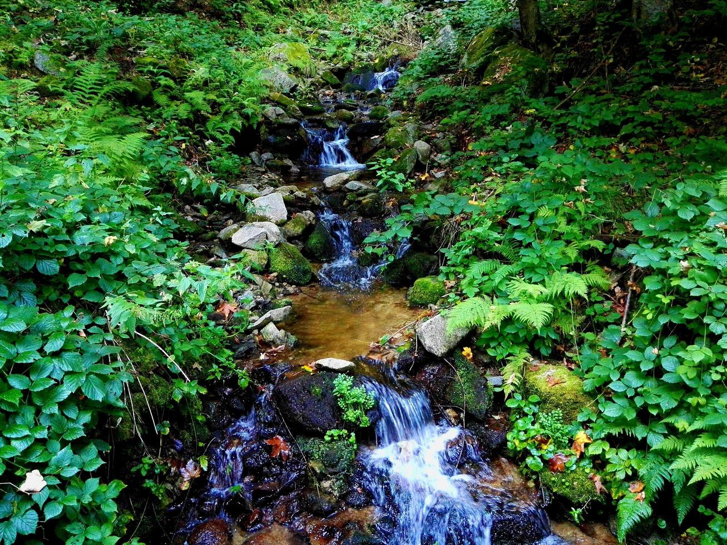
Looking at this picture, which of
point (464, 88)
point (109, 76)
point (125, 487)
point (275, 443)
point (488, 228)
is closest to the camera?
point (125, 487)

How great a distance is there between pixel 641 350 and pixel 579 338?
0.66m

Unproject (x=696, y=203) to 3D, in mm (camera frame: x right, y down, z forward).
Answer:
(3190, -659, 3801)

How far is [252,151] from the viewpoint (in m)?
8.81

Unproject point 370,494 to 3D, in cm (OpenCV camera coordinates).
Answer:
(6, 204, 364)

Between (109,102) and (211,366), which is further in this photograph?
(109,102)

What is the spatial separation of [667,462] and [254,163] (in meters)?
8.20

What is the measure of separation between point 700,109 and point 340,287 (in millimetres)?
5503

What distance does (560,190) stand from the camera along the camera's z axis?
467 cm

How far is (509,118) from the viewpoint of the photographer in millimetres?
6848

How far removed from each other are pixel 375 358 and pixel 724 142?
4720mm

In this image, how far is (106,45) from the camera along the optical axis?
293 inches

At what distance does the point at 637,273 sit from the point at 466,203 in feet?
6.69

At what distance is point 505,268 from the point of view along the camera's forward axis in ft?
14.4

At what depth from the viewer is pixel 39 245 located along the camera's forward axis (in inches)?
111

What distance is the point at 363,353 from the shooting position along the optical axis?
15.3 feet

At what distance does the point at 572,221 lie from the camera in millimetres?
4477

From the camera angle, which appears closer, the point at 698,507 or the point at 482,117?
the point at 698,507

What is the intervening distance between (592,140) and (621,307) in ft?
8.37

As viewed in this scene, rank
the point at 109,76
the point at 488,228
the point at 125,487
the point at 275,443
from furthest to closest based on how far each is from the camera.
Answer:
the point at 109,76
the point at 488,228
the point at 275,443
the point at 125,487

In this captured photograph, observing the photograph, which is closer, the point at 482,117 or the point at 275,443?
the point at 275,443

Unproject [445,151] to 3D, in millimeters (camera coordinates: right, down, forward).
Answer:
(1568, -2320, 7602)

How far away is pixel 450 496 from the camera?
362cm
